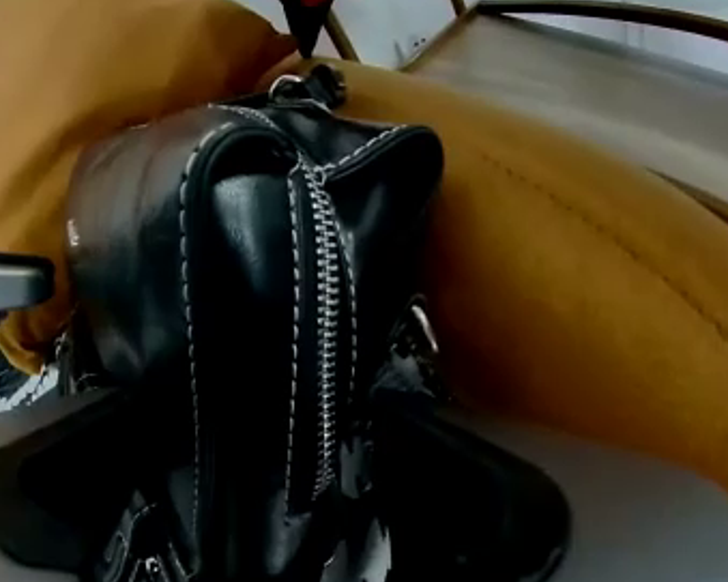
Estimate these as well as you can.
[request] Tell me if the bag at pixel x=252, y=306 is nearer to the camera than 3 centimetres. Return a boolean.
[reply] False
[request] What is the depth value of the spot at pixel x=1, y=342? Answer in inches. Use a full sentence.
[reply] The depth of the spot at pixel x=1, y=342 is 9.3 inches.
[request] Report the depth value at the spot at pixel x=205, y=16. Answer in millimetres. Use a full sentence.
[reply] The range from the camera to the spot at pixel x=205, y=16 is 184 millimetres.
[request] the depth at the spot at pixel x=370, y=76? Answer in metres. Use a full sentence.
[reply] The spot at pixel x=370, y=76 is at a depth of 0.186 metres.
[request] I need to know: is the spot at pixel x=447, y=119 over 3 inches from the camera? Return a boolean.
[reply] True
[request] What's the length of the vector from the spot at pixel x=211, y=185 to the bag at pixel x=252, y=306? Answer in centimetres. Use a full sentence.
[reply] A straight line from the spot at pixel x=211, y=185 to the bag at pixel x=252, y=306 would be 2.7 centimetres long.
